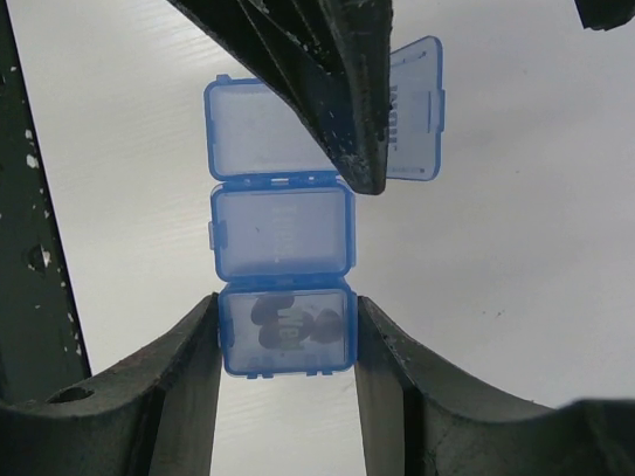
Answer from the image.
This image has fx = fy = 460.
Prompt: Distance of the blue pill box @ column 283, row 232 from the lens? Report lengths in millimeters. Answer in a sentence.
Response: The distance between the lens and the blue pill box @ column 283, row 232 is 125 mm.

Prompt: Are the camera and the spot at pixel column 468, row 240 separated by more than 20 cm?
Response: yep

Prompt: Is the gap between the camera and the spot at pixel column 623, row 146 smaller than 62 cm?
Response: yep

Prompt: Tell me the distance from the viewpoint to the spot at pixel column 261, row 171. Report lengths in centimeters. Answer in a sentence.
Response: The depth of the spot at pixel column 261, row 171 is 12.2 cm.

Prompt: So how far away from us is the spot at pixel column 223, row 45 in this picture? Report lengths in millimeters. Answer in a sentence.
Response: The distance between the lens and the spot at pixel column 223, row 45 is 103 mm.

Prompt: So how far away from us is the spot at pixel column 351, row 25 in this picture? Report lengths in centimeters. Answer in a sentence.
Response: In this image, the depth of the spot at pixel column 351, row 25 is roughly 7.0 cm.

